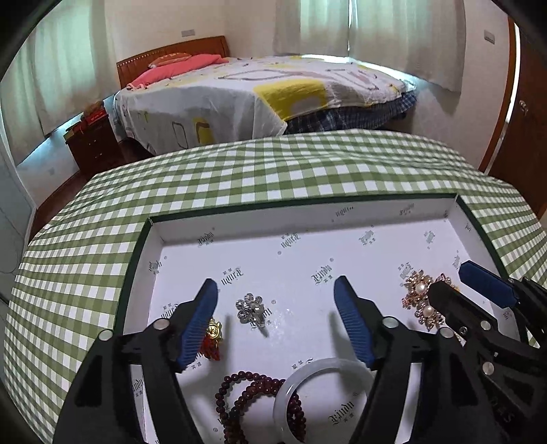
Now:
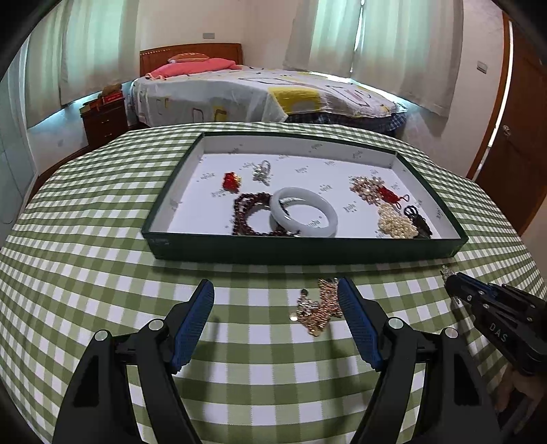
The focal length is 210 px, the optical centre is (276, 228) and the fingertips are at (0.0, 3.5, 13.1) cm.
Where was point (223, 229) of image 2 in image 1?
[208, 425]
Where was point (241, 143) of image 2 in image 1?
[214, 227]
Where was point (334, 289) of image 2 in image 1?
out of view
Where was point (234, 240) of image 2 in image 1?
out of view
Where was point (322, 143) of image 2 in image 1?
[353, 205]
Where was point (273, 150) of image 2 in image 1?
[272, 228]
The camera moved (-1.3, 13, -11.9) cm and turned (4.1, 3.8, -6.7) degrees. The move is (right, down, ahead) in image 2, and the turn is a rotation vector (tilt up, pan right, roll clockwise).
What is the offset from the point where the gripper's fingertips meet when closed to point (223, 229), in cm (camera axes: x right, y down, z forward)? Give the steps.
In image 1: (208, 425)
Lens distortion: too large to triangulate
Depth by eye ~ 19.0 cm
Right of the camera = (x - centre x) * depth / focal length = (223 - 276) * 19.0 / 210 = -4.8 cm
Down from the camera = (y - centre y) * depth / focal length = (229 - 228) * 19.0 / 210 = 0.1 cm
From the fingertips = (right, down, depth) - fingertips = (-4.8, 0.1, 19.0) - (0.0, 3.5, 13.1) = (-4.8, -3.4, 5.9) cm
Would closing now pinch that exact spot? no
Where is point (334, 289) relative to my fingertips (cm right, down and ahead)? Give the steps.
In image 1: out of view, so can't triangulate
Depth by eye ~ 15.5 cm
Right of the camera ~ 4.5 cm
Down from the camera ~ 4.8 cm
From the fingertips = (right, down, depth) - fingertips = (4.5, 4.8, 15.5) - (0.0, 3.5, 13.1) = (4.5, 1.3, 2.4) cm
Would closing now pinch that exact spot? no
